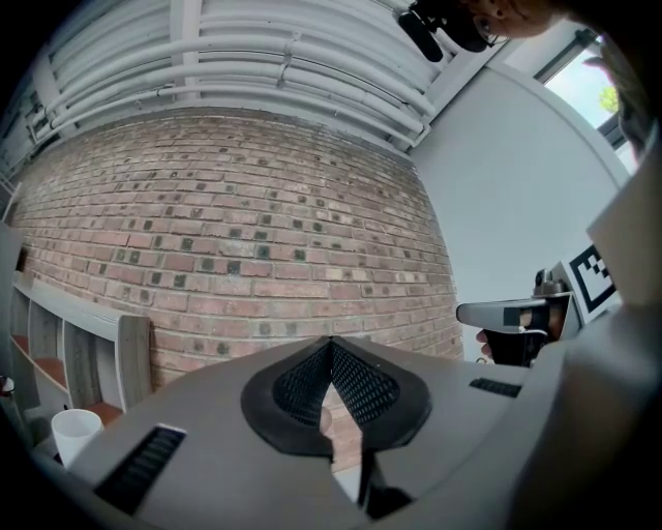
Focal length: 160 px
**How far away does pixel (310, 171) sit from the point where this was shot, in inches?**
Roughly 25.9 in.

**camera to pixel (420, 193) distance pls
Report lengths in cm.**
I'd say 100.6 cm.

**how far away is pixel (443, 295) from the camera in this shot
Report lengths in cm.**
About 74.1 cm.

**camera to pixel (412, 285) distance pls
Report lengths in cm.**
Pixel (412, 285) sits about 66.5 cm away.

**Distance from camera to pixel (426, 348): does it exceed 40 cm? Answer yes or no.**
Yes

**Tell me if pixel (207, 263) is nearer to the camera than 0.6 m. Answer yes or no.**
Yes

